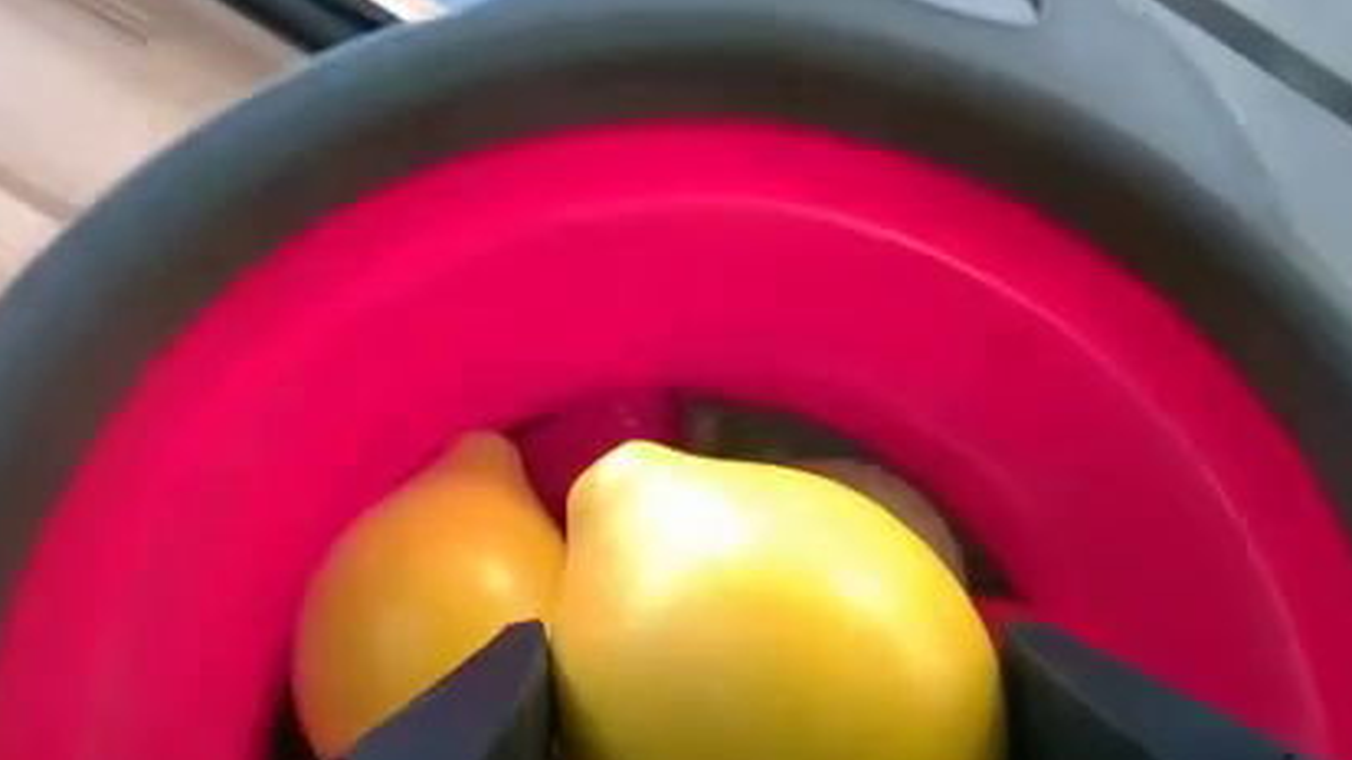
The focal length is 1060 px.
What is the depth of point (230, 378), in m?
0.129
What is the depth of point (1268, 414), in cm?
14.8
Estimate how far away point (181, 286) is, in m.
0.117
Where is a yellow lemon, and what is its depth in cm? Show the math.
Location: (777, 663)
Endpoints: (558, 674), (999, 753)
Size in the image = √((999 − 558)² + (753 − 674)²) = 448 px
Real size ≈ 4.0 cm
Distance = focal length × real size ÷ size in the image = 1060 × 4.0 ÷ 448 = 9.5 cm
